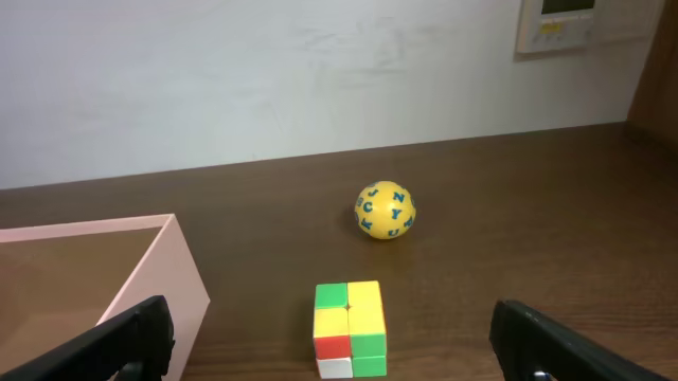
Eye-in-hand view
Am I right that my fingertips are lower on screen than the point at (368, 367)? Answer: no
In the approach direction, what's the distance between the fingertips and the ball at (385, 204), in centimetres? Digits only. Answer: 24.6
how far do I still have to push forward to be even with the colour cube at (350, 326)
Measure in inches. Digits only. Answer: 4.0
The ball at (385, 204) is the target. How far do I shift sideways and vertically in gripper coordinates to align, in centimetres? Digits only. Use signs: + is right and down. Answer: (4.9, 9.1)
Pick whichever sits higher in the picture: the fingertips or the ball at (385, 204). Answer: the ball at (385, 204)
